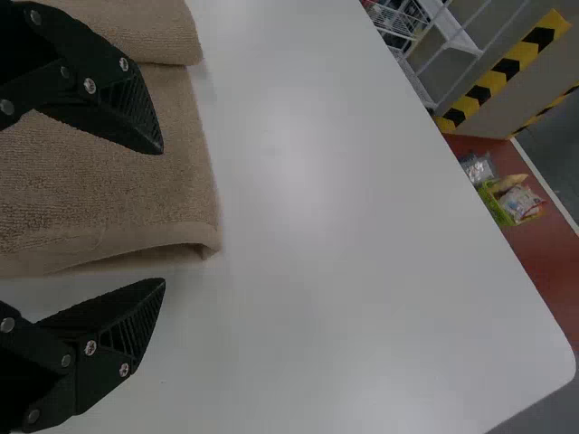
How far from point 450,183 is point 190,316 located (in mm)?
360

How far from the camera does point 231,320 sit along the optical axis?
24.3cm

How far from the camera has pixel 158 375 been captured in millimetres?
208

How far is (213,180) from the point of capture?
28.6 centimetres

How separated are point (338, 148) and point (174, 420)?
11.63 inches

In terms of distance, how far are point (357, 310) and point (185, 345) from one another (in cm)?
13.8

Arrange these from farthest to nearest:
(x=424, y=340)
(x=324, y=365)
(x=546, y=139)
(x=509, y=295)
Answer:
(x=546, y=139) → (x=509, y=295) → (x=424, y=340) → (x=324, y=365)

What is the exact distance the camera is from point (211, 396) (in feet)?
0.701

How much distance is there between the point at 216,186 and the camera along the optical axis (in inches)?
11.71

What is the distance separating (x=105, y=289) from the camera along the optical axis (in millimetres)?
221

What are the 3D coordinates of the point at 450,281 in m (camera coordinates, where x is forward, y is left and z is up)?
(0.355, -0.157, -0.067)

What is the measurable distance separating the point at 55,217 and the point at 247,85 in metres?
0.244

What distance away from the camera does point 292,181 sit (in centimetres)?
33.8

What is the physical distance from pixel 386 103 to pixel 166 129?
1.061 feet

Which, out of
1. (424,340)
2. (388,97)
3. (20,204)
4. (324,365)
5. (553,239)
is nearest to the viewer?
(20,204)

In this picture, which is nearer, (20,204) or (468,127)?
(20,204)

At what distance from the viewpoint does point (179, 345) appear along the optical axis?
0.221m

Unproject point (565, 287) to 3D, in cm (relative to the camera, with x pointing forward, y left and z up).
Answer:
(203.8, -157.3, -42.4)

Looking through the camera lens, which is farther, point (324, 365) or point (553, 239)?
point (553, 239)

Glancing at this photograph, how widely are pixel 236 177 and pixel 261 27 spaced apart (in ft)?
0.858

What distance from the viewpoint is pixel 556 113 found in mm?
3666

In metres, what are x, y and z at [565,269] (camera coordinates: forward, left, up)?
(2.143, -1.653, -0.335)

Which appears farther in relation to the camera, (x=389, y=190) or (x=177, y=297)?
(x=389, y=190)
